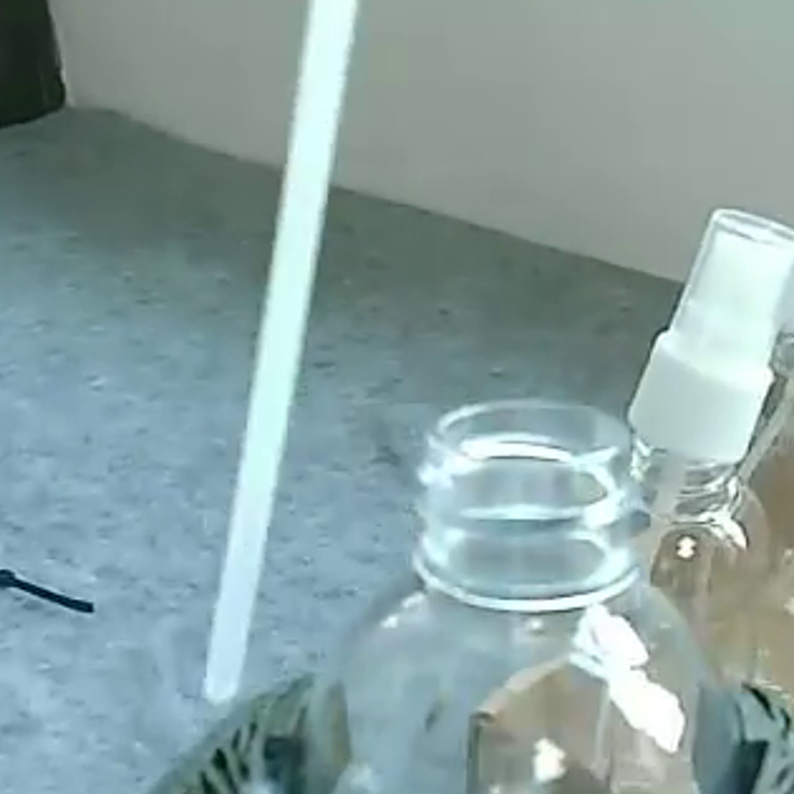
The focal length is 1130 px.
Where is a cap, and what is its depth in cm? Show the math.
Position in the image: (707, 379)
Endpoints: (680, 454), (759, 217)
Size in pixels = √((759 − 680)² + (454 − 217)²) = 250 px
Actual size ≈ 4.3 cm
Distance = focal length × actual size ÷ size in pixels = 1130 × 4.3 ÷ 250 = 19.4 cm
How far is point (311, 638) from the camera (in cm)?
32.0
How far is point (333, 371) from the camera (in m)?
0.448
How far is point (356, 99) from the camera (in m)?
0.586
